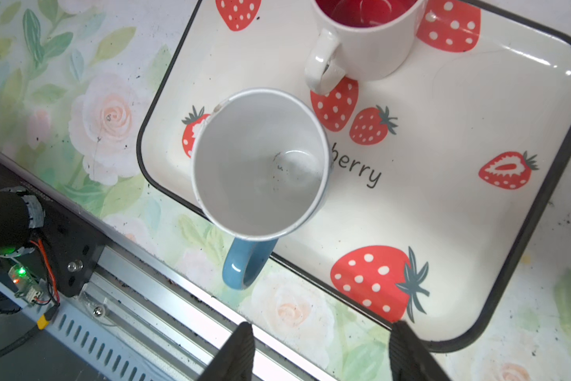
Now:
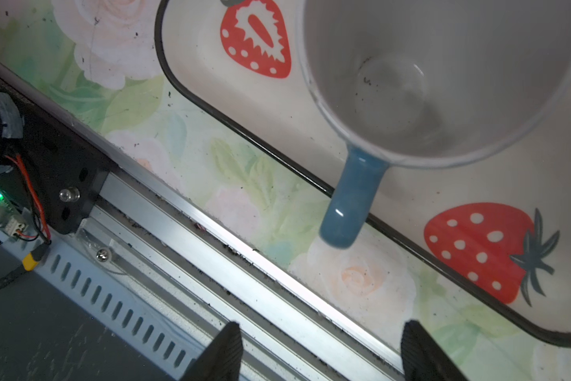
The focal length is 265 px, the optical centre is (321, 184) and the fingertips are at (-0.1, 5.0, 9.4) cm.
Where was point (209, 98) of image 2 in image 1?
[175, 187]
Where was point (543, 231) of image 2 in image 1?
[416, 263]
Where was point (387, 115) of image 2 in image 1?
[295, 189]
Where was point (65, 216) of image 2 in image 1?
[71, 282]
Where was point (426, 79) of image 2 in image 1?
[316, 163]
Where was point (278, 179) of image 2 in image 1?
[227, 241]
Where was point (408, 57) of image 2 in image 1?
[301, 151]
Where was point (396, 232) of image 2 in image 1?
[310, 275]
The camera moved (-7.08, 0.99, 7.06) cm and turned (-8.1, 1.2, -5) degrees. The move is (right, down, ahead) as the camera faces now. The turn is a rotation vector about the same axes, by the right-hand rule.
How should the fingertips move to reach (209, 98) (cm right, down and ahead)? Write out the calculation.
In image 1: (175, 187)
Lens distortion: small
With the camera's turn undone = (175, 187) rotated by (8.1, -1.2, 5) degrees = (168, 136)
Shift in x = 168 - 209 = -41 px
Pixels from centre = 168 - 321 = -153 px
Depth = (focal length * move right - pixels from centre * move ahead) / shift = (265 * (-7.08) - (-153) * 7.06) / (-41) = (-1876.2 - (-1080.18)) / (-41) = -796.02 / (-41) = 19.4 cm
Right of the camera: about -8.2 cm
Down from the camera: about -5.9 cm
Offset = (right, down, depth) - fingertips = (-8.2, -5.9, 19.4) - (-0.1, 5.0, 9.4) = (-8.1, -10.9, 10.0) cm
Between the fingers? no
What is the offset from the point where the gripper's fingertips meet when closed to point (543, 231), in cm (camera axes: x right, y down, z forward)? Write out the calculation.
In image 1: (416, 263)
Lens distortion: small
With the camera's turn undone = (416, 263) rotated by (8.1, -1.2, 5) degrees = (401, 231)
Shift in x = 401 - 543 = -142 px
Pixels from centre = 401 - 321 = 80 px
Depth = (focal length * move right - pixels from centre * move ahead) / shift = (265 * (-7.08) - 80 * 7.06) / (-142) = (-1876.2 - 564.8) / (-142) = -2441 / (-142) = 17.2 cm
Right of the camera: about 14.5 cm
Down from the camera: about 2.8 cm
Offset = (right, down, depth) - fingertips = (14.5, 2.8, 17.2) - (-0.1, 5.0, 9.4) = (14.6, -2.2, 7.8) cm
Between the fingers? no
